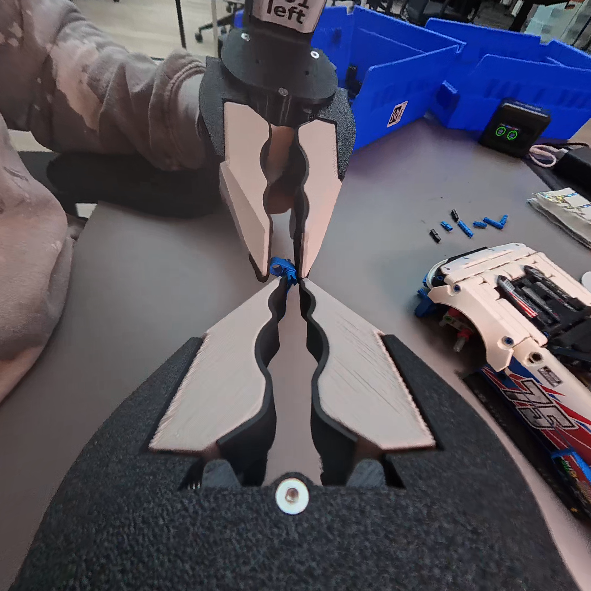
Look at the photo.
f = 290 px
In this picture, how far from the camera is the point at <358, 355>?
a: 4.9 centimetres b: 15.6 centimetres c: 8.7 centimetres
c

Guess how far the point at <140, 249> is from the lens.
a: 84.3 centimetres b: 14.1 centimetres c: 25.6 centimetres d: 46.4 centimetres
c

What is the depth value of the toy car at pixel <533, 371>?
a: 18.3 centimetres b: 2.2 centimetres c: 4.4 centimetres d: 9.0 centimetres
a

